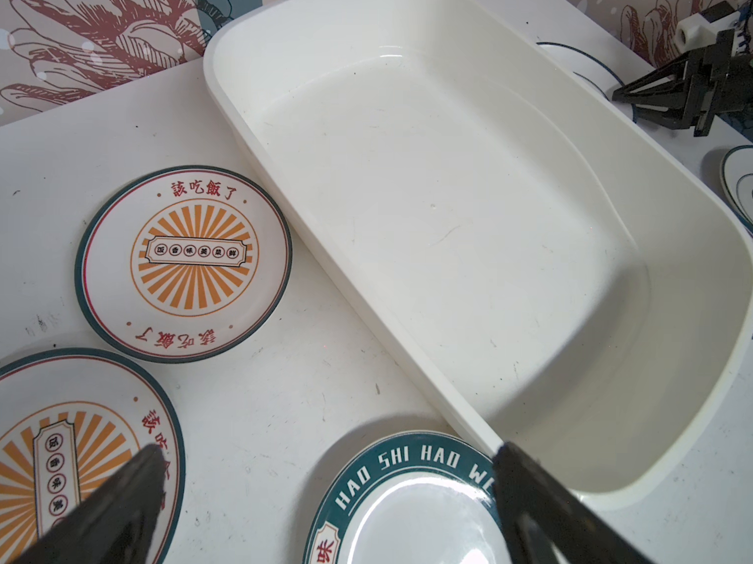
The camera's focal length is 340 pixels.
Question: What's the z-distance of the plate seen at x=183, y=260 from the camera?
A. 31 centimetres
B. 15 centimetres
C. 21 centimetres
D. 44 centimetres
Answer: A

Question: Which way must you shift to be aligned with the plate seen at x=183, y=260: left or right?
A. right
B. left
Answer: B

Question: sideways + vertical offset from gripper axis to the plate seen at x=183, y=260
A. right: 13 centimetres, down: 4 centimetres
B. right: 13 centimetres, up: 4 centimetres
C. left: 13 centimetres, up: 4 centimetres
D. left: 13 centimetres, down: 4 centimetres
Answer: D

